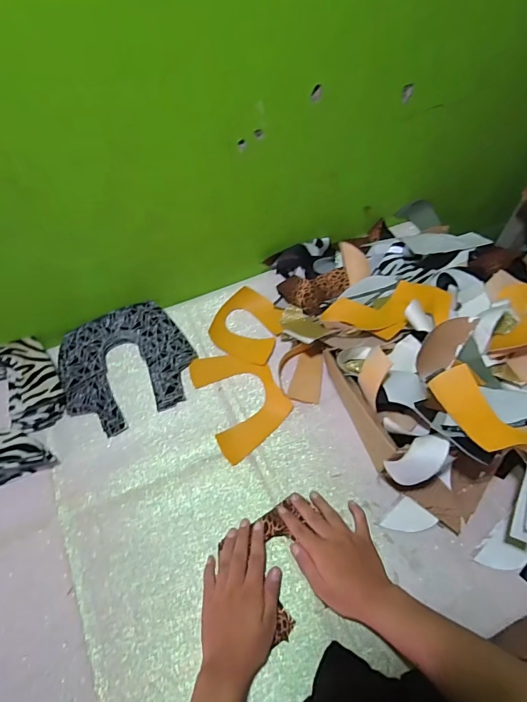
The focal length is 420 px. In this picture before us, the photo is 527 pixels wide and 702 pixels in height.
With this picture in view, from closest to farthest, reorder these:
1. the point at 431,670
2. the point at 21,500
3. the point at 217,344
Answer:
the point at 431,670
the point at 21,500
the point at 217,344

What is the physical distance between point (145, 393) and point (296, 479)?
0.260m

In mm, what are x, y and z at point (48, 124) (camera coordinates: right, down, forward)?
(-243, -256, 474)

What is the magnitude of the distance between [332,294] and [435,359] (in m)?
0.225

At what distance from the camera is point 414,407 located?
1.634 feet

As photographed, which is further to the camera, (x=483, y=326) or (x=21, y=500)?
(x=21, y=500)

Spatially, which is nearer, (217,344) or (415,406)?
(415,406)

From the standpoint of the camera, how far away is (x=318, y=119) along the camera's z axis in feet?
1.839

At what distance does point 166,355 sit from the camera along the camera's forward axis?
2.157 ft

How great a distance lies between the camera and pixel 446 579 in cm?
52.3

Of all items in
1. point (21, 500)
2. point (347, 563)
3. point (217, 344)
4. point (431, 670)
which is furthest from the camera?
point (217, 344)

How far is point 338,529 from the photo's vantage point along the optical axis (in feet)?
1.721

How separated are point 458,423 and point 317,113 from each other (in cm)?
43.6

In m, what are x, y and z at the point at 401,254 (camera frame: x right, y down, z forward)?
(0.226, -0.157, 0.680)

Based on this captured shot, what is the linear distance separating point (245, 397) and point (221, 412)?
0.144 ft

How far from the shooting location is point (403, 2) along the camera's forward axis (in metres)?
0.489

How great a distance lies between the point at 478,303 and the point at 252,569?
0.445 metres

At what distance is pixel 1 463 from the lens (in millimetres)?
564

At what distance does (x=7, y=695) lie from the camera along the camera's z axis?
0.483 metres

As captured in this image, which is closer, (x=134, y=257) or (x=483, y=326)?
(x=483, y=326)

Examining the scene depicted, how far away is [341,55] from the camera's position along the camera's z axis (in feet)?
1.660

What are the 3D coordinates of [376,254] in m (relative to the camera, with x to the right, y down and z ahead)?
(0.192, -0.163, 0.707)

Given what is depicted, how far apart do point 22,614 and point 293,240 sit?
643 mm
